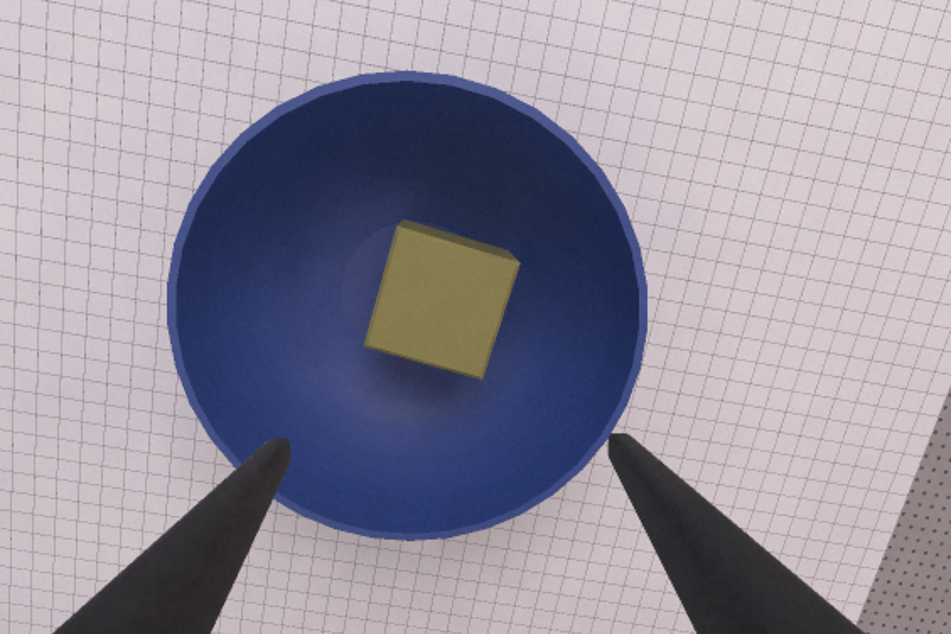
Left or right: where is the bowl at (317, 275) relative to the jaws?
Left.
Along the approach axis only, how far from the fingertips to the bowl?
Approximately 13.3 cm.
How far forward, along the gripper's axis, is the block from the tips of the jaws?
Approximately 8.8 cm.
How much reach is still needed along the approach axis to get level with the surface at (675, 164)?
Approximately 14.2 cm.
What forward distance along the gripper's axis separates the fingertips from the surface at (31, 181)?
Approximately 13.9 cm.
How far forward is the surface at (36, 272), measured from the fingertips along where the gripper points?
Approximately 13.8 cm.
